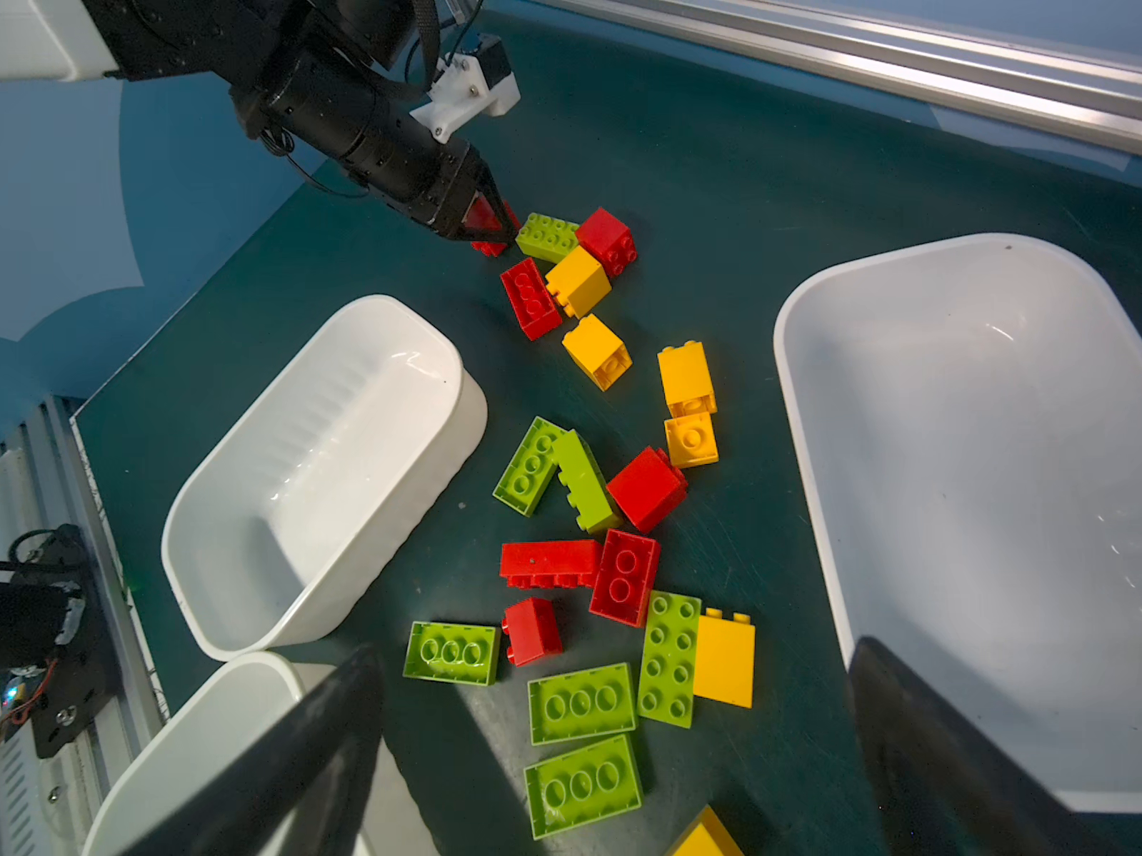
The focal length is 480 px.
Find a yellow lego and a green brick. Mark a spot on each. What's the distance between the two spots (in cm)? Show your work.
Yellow lego: at (723, 673), depth ≈ 26.6 cm
Green brick: at (585, 783), depth ≈ 27.1 cm
Gap across the image ≈ 9.8 cm
Depth gap = 27.1 - 26.6 = 0.5 cm
Distance = √(gap across the image² + depth gap²) = √(9.8² + 0.5²) = 9.8 cm
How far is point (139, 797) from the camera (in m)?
0.291
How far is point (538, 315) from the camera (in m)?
0.397
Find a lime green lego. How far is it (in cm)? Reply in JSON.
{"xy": [452, 652], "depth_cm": 32.1}
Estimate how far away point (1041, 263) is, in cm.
26.4
